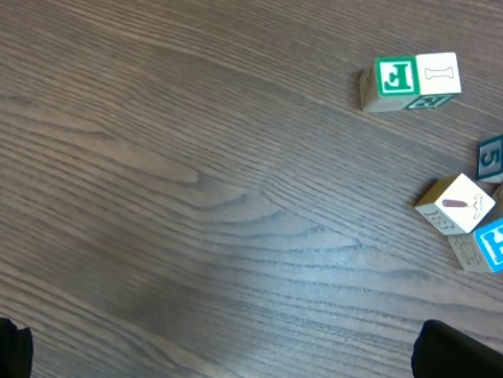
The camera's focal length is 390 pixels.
Give the distance from the end effector fingertips to the blue-lettered block near <501, 241>.
[A] 26.0 cm
[B] 39.3 cm
A
